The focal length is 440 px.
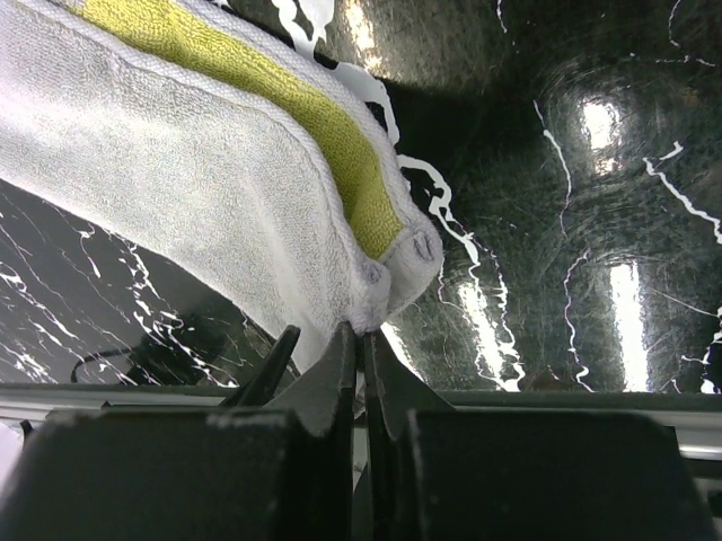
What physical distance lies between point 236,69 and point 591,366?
0.20 metres

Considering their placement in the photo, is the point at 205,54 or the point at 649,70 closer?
the point at 649,70

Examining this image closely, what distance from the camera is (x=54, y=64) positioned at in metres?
0.17

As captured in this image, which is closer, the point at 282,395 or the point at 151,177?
the point at 282,395

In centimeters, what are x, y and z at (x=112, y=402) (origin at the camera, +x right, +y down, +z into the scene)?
(-25.6, 12.9, 44.3)

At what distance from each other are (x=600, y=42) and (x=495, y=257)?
83 millimetres

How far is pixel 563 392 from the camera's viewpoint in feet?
0.73

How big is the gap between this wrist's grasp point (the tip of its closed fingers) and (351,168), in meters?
0.06

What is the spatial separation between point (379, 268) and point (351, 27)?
0.08 m

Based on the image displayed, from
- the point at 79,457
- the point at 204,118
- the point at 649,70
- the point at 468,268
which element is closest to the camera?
the point at 79,457

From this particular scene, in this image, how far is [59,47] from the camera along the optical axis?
16.8cm

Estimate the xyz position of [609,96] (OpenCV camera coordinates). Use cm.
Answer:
(7.2, -5.3, 12.9)

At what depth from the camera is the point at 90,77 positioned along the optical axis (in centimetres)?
17.0

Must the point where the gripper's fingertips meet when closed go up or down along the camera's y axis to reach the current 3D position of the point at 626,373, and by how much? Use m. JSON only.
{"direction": "down", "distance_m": 0.026}

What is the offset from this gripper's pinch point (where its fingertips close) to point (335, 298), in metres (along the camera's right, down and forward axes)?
(-0.009, -0.011, 0.005)

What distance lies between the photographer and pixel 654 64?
12.0cm

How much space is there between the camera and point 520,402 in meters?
0.24

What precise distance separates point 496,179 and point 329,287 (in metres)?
0.07

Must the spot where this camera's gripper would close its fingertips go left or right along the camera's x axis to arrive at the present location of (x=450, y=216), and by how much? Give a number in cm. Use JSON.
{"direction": "right", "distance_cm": 3.5}

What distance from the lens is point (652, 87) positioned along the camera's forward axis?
0.12m

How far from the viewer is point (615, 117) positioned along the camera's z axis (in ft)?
0.43

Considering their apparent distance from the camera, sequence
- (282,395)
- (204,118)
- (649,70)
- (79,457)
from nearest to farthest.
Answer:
(79,457), (282,395), (649,70), (204,118)

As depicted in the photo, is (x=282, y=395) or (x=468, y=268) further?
(x=468, y=268)

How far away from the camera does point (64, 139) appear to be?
0.651 ft

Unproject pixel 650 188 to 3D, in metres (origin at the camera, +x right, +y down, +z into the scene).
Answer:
(0.093, -0.028, 0.142)

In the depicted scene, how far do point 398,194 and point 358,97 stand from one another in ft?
0.12

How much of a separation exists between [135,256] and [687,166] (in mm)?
268
